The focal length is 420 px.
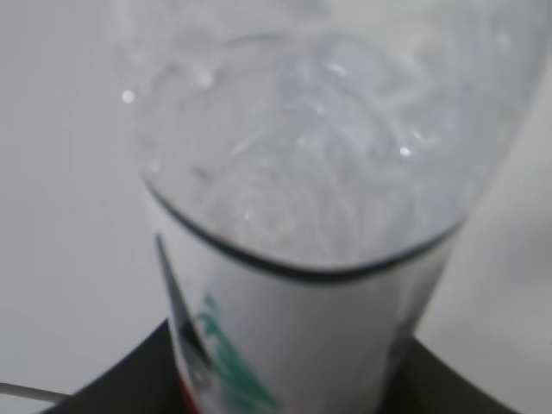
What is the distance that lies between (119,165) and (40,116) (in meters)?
0.063

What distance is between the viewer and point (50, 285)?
300 millimetres

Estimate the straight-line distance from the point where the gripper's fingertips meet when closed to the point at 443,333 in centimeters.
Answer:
14.6

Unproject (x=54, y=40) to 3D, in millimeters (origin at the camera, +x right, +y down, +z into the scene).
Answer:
(-167, -114, 323)

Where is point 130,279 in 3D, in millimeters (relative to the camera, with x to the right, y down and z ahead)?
(-110, 66, 322)

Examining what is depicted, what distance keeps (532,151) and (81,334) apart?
30.8 cm

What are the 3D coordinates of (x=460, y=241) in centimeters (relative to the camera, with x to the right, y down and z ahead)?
(10.4, 2.8, 24.1)

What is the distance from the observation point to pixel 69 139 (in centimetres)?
31.8

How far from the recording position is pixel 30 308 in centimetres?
29.3

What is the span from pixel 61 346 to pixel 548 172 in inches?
12.52

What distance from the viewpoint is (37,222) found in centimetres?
30.2

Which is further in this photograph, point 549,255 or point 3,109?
point 3,109

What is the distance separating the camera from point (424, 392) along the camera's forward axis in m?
0.071

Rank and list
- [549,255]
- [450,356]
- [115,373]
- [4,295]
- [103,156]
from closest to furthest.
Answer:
[115,373] < [549,255] < [450,356] < [4,295] < [103,156]

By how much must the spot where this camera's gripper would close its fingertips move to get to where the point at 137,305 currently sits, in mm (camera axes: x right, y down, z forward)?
(-107, 54, 201)

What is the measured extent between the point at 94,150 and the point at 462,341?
0.911ft

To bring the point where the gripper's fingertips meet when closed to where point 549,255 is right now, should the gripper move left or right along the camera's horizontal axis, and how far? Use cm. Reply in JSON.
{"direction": "right", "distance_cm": 12.1}

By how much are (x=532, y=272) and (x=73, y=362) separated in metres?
0.291

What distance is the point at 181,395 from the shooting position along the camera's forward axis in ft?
0.260

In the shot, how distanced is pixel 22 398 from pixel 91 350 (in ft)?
0.162

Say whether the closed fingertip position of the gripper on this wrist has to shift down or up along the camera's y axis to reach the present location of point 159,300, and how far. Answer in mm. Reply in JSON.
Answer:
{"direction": "down", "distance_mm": 52}

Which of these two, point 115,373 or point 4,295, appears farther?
point 4,295

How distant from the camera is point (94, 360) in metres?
0.305

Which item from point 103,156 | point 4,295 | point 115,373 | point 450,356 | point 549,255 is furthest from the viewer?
point 103,156

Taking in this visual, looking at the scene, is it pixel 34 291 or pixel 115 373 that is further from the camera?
pixel 34 291

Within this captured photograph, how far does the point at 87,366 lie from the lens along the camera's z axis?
0.302m

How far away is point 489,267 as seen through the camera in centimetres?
21.7
